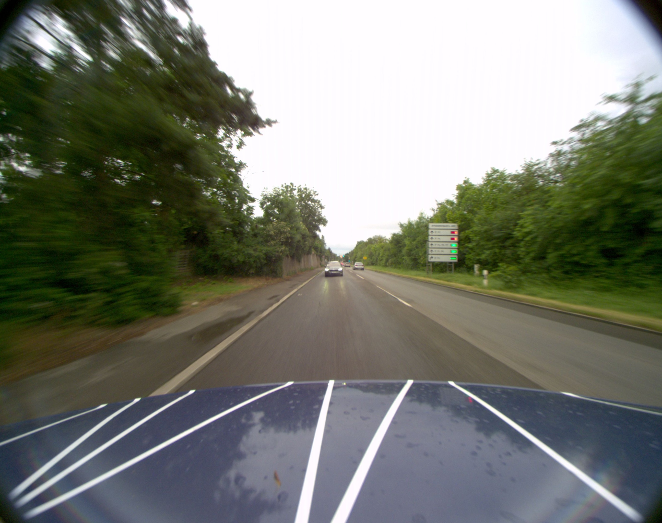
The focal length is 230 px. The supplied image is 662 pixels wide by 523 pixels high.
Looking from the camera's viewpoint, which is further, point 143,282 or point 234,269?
point 234,269

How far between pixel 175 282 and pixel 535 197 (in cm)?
1962

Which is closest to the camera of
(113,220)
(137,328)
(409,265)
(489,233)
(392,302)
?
(137,328)

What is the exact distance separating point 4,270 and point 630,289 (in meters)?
17.5

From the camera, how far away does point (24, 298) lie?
11.4ft

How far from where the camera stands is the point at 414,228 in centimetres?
3662

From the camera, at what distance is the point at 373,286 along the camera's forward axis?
14.1 m

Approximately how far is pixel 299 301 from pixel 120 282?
5.43 meters

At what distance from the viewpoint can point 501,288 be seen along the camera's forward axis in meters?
12.6

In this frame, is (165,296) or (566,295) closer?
(165,296)

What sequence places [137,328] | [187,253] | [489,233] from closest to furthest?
[137,328]
[187,253]
[489,233]

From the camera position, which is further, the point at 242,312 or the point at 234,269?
the point at 234,269

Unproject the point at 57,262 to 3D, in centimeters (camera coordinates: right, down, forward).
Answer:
(-498, -3, 422)

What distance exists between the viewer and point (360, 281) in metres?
17.2

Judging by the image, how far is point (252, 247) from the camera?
49.7 feet

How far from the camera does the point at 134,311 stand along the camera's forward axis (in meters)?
5.25

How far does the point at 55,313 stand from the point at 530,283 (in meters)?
17.9

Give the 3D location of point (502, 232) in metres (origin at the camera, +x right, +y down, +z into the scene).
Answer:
(11.69, -2.19, 15.93)

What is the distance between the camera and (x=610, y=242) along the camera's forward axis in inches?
381

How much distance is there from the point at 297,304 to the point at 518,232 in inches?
571

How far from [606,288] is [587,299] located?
2.08 metres

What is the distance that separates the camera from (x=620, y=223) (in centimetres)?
902

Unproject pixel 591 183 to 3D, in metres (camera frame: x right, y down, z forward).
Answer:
(10.87, -3.38, 9.75)
